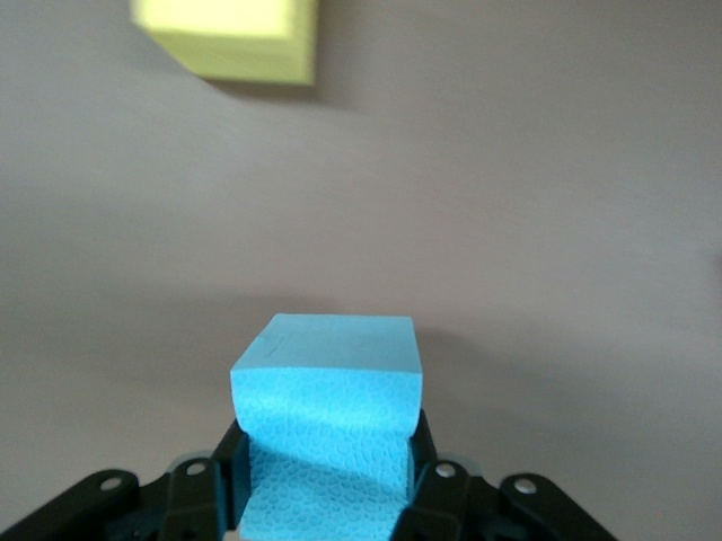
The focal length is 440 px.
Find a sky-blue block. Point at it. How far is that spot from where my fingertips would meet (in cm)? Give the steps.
Where the fingertips would meet: at (335, 431), depth ≈ 16.4 cm
Sky-blue block: at (327, 386), depth ≈ 13.5 cm
Ahead = object depth − fingertip depth = 13.5 − 16.4 = -2.9 cm
Right of the fingertips ≈ 0.0 cm
Down from the fingertips ≈ -2.4 cm
Total distance = √(ahead² + right² + down²) = √((-2.9)² + 0.0² + (-2.4)²) = 3.8 cm
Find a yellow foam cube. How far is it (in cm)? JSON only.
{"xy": [229, 40], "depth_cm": 19.4}
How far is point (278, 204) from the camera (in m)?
0.243
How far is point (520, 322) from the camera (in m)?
0.246
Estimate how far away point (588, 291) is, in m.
0.243
